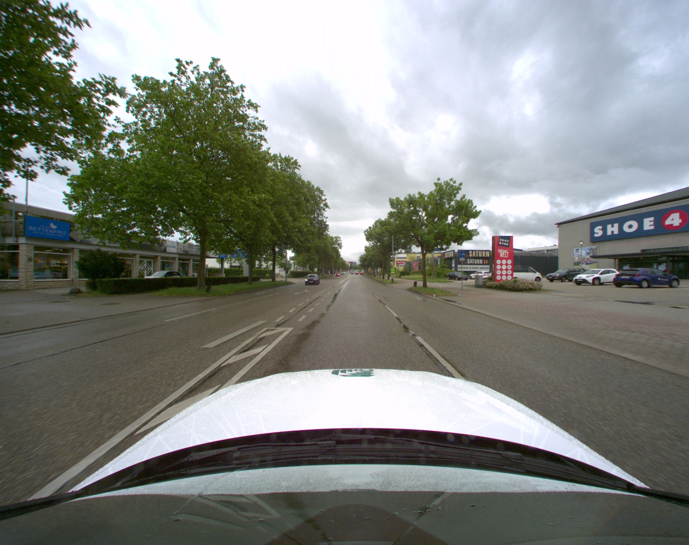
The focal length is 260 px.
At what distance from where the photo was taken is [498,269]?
21.7 metres

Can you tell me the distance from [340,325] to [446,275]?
155ft

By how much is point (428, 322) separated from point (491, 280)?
19.1 metres

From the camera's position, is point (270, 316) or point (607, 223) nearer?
point (270, 316)

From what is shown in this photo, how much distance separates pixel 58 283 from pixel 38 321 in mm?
17797

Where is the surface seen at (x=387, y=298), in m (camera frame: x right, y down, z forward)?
(2.24, 1.60, 14.96)

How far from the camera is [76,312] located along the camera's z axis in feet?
34.6

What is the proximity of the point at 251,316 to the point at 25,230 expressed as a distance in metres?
22.5

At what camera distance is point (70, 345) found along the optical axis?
18.9 ft

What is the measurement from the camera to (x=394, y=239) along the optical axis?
4103cm

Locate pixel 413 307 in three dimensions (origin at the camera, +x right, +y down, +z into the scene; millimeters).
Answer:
(2742, 1547, 11023)

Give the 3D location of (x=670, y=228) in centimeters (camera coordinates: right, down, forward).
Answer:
(4124, -542, 3312)

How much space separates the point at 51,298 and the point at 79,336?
39.5 feet

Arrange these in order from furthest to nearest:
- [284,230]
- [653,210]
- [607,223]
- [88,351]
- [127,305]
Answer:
1. [607,223]
2. [653,210]
3. [284,230]
4. [127,305]
5. [88,351]

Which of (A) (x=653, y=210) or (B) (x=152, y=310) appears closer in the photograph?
(B) (x=152, y=310)

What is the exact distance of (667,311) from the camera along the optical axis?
8380 mm

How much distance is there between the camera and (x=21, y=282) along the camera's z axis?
61.6 feet

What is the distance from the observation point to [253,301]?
1454cm

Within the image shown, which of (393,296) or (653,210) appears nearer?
(393,296)

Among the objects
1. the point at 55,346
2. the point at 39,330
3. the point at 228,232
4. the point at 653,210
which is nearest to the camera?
the point at 55,346

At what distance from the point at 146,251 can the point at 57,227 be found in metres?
8.83

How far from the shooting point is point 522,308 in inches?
397

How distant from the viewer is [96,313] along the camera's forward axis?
10.5 metres
